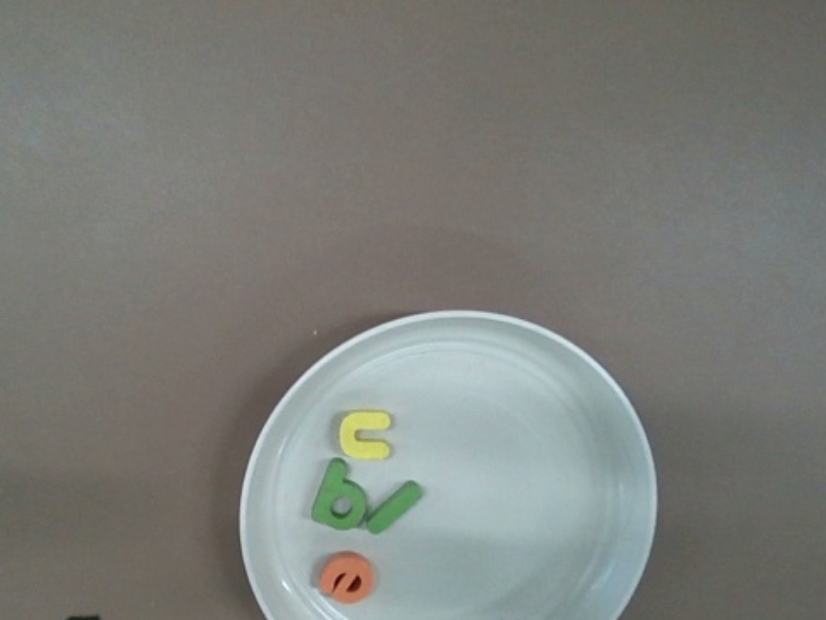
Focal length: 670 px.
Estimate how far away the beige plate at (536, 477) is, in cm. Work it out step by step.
Physical size ≈ 20.0 cm
Edge pixels: (255, 594), (640, 423)
Apparent size = sqrt((640 - 255)^2 + (594 - 423)^2) = 421 px
Distance = focal length * physical size / apparent size = 670 * 20.0 / 421 = 31.8 cm
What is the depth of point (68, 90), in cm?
29.4
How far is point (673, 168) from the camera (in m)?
0.317
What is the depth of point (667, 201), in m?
0.320
